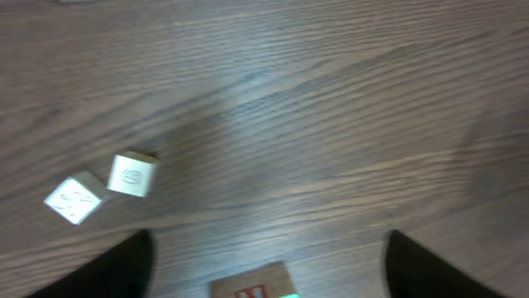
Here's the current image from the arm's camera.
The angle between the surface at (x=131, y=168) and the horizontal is 2 deg.
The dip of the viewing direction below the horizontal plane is 78 deg.
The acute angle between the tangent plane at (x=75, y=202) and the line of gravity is 90 deg.
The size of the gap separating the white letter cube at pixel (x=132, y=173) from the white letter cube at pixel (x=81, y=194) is 1.0 cm.
